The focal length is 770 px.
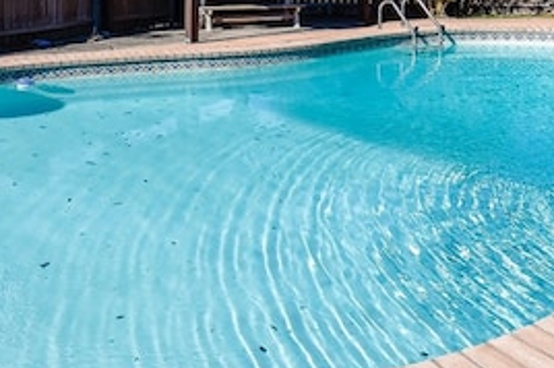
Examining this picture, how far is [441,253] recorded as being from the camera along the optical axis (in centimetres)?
509

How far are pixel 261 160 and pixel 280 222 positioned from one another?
1598mm

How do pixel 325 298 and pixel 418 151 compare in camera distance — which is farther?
pixel 418 151

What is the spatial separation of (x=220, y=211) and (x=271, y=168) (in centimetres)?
122

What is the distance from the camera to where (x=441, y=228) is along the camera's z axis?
18.1 feet

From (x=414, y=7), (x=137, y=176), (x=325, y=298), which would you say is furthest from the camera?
(x=414, y=7)

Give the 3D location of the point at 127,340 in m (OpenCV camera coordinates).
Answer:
(-0.77, 0.78, 3.92)

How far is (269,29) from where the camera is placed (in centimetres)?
1457

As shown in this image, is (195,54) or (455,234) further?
(195,54)

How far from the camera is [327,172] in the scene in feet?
22.2

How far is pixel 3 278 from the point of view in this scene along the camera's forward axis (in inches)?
178

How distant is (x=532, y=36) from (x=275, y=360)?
39.1 ft

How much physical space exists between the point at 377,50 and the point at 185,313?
32.9ft

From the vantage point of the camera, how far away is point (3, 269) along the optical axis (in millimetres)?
4630

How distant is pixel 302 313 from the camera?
4.24 m

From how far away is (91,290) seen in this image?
443cm

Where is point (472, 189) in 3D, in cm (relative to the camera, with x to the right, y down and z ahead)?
(153, 2, 639)

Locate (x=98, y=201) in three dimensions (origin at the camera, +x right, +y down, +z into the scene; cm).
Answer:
(-138, 13, 582)

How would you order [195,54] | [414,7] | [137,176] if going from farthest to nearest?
[414,7], [195,54], [137,176]

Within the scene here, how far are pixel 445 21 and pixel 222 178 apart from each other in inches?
425

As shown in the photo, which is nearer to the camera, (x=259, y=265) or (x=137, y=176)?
(x=259, y=265)

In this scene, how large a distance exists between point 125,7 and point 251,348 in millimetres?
11276

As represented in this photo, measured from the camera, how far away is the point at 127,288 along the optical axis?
4476 millimetres
